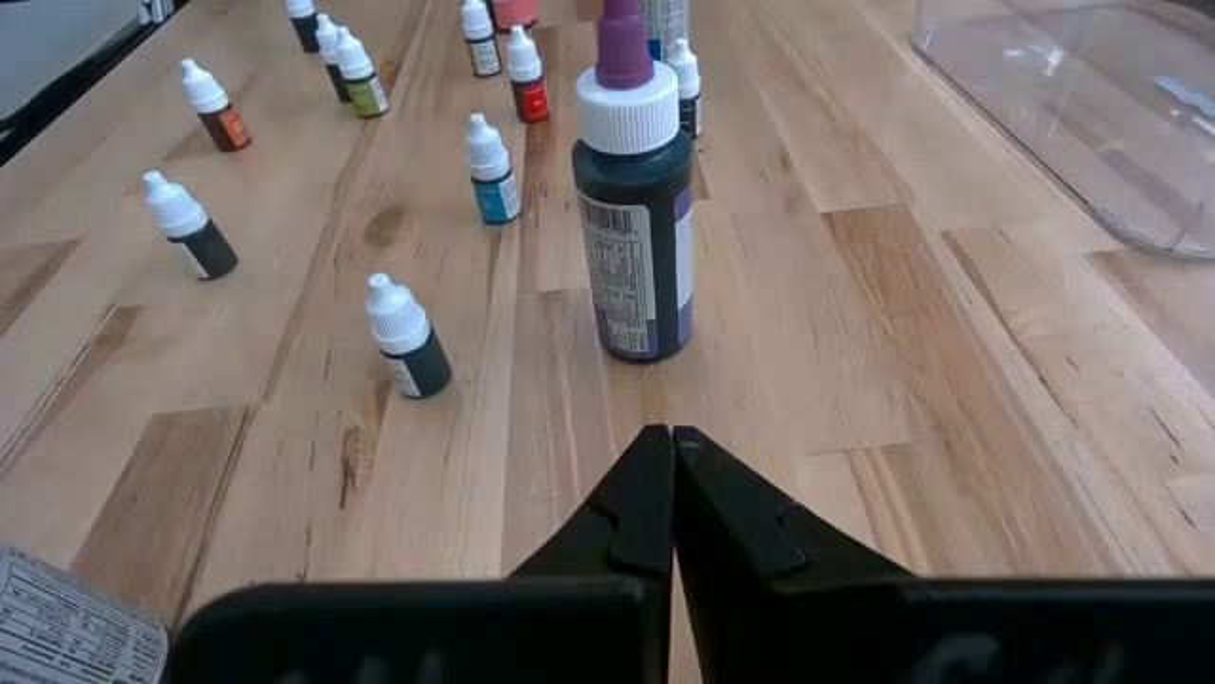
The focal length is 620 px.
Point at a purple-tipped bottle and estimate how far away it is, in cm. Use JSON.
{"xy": [635, 145], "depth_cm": 16.0}
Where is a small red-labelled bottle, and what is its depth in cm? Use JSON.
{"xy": [209, 97], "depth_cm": 33.4}
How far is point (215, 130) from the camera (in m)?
0.346
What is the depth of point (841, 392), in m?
0.206
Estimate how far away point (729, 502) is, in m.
0.075
